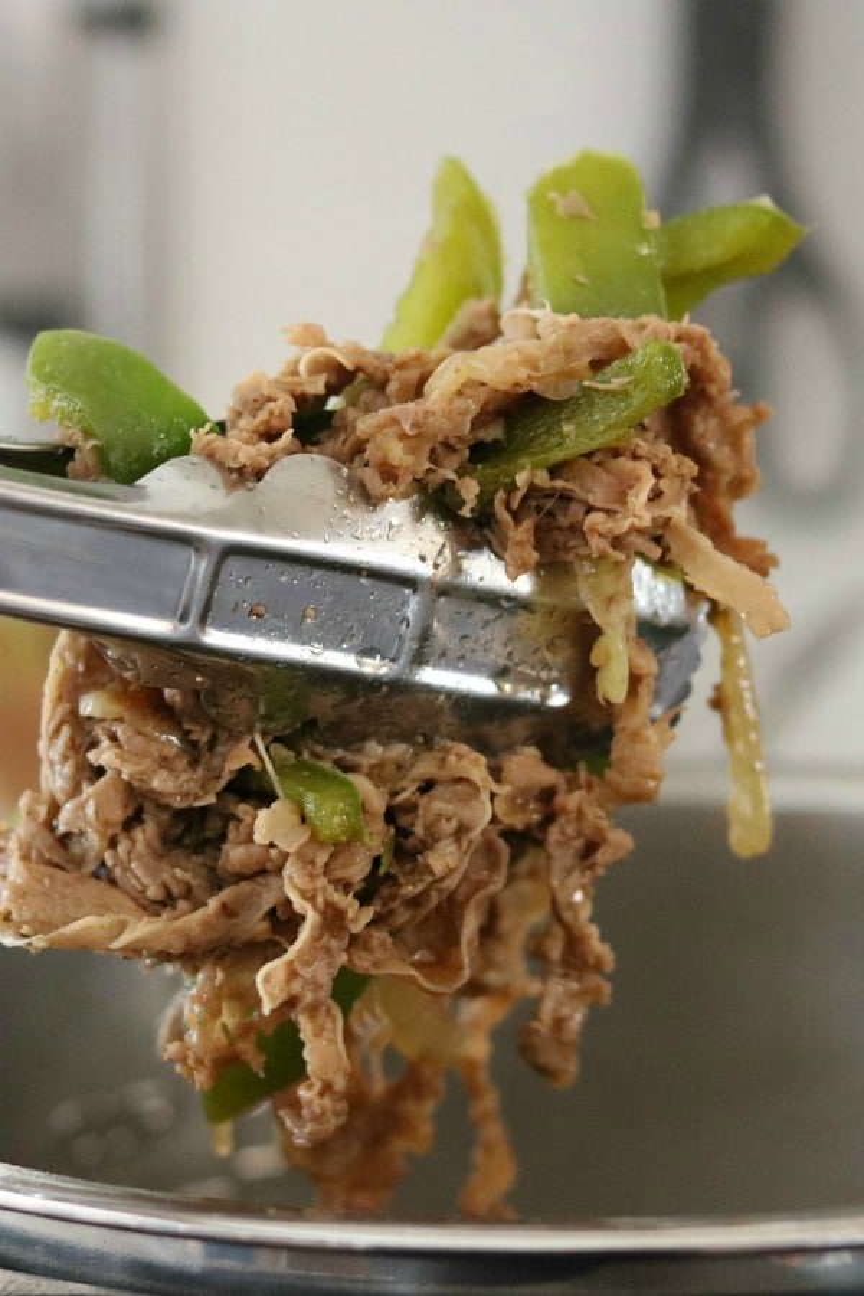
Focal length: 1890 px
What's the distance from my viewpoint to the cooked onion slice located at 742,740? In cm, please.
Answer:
34.4 cm
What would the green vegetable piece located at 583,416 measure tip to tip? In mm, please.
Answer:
42 mm
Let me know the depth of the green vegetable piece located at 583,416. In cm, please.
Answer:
29.8 cm
